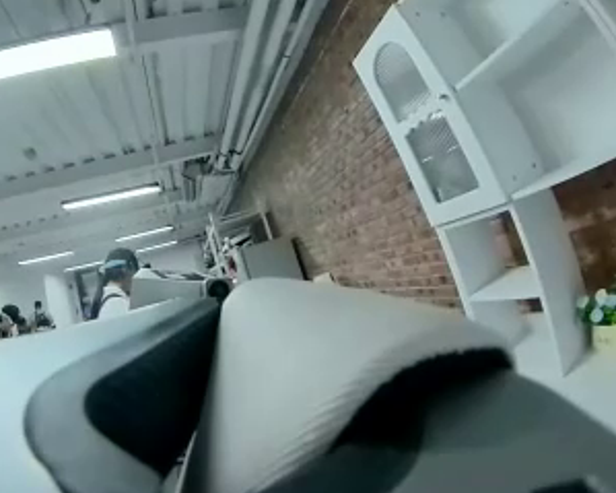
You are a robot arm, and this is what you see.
the surface at (x=270, y=267) distance from lens	2.92 m
the surface at (x=450, y=130) depth estimate	0.81 m
the surface at (x=64, y=145) depth from viewpoint	2.32 m
far object the surface at (x=404, y=50) vs the surface at (x=326, y=258)	The surface at (x=326, y=258)
depth to the surface at (x=19, y=102)	1.52 m
the surface at (x=36, y=232) range from camera	3.10 m
